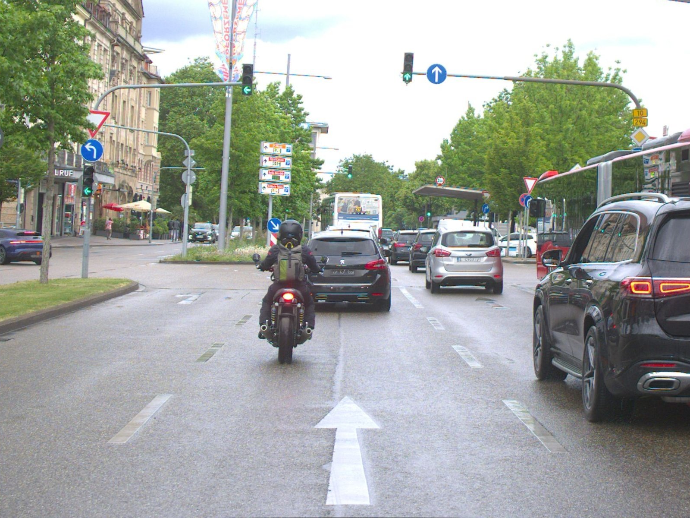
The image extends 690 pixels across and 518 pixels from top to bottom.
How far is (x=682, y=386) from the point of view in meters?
10.4

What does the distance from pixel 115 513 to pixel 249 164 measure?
56865 mm

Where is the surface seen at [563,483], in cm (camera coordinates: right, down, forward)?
(136, 138, 917)

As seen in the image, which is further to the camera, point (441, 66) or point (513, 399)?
point (441, 66)

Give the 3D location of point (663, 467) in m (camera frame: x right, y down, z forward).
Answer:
(2.14, 1.39, 9.93)

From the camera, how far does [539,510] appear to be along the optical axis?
8.21m

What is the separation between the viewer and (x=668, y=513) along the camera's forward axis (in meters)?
8.18

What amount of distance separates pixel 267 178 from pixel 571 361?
2023 inches

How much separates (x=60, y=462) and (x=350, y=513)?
2.40 metres

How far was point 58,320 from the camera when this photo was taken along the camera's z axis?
2271 centimetres

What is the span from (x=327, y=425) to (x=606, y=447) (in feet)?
7.30

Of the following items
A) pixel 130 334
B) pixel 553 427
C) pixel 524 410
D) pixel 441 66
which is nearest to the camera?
pixel 553 427

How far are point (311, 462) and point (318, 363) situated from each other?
6779 mm

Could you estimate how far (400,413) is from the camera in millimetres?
12254

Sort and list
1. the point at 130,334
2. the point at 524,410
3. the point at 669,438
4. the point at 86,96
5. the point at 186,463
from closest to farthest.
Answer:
the point at 186,463 → the point at 669,438 → the point at 524,410 → the point at 130,334 → the point at 86,96

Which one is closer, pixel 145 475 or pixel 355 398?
pixel 145 475

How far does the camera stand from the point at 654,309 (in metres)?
10.7

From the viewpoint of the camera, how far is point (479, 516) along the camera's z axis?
8096 millimetres

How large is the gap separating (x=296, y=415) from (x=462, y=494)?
361 centimetres

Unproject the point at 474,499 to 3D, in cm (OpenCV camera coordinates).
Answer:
(75, 138, 855)

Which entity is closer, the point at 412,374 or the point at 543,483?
the point at 543,483

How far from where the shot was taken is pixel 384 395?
13660mm

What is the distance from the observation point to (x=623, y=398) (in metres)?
10.9
